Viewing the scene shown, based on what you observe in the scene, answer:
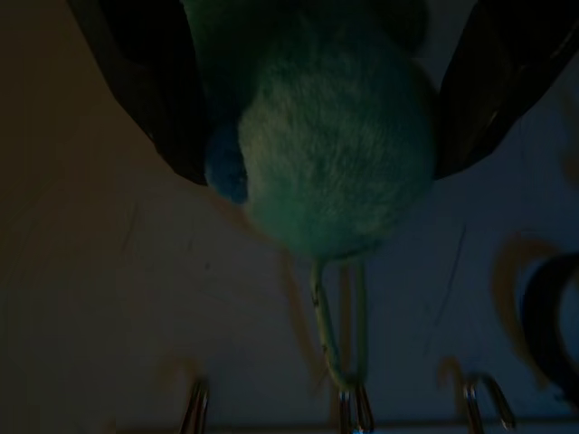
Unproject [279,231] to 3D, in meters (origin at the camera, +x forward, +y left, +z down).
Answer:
(0.090, 0.003, 0.002)

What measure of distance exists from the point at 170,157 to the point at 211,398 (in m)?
0.073

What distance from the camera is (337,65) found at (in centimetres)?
7.6

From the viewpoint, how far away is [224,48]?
86 millimetres

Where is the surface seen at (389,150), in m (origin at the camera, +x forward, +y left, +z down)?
(0.078, -0.022, -0.016)

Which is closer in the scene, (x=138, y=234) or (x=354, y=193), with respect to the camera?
(x=354, y=193)

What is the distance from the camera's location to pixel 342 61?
7.6cm

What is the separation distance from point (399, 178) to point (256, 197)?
33 mm

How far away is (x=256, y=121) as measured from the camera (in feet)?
0.259

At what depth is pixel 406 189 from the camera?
0.084 metres

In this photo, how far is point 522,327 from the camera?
132 mm

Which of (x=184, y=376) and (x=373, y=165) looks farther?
(x=184, y=376)

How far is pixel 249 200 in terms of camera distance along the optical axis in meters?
0.088

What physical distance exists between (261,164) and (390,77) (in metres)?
0.034

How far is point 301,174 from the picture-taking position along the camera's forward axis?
78 mm

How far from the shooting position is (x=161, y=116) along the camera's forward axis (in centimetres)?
7.2

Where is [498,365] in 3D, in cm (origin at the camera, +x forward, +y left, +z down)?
(12.9, -7.6, 5.2)

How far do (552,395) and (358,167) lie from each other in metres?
0.121

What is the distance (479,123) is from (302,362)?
3.31 inches
